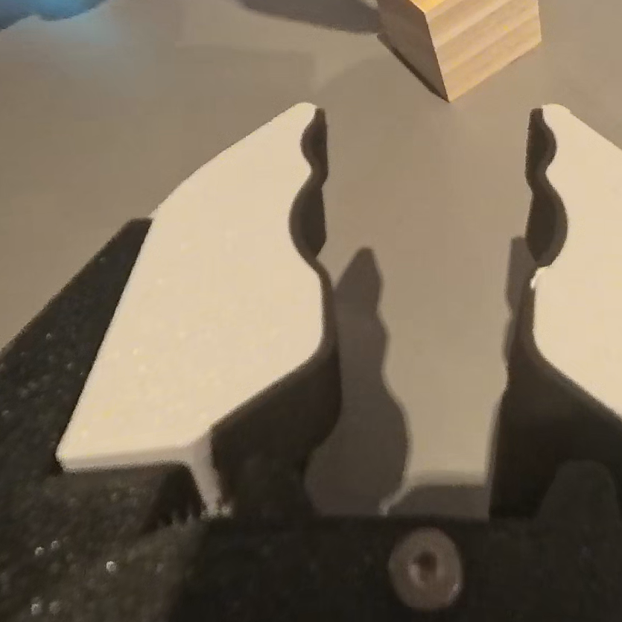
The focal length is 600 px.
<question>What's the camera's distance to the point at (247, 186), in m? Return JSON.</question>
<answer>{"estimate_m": 0.101}</answer>
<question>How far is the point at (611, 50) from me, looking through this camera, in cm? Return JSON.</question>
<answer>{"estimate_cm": 21.5}</answer>
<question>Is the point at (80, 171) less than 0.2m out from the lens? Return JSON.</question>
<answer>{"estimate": false}</answer>
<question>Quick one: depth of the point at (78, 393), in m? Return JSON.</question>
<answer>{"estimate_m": 0.077}</answer>
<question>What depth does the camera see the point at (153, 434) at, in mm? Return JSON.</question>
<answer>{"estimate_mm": 72}</answer>
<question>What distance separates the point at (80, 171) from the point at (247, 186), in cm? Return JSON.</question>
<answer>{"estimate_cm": 22.7}</answer>
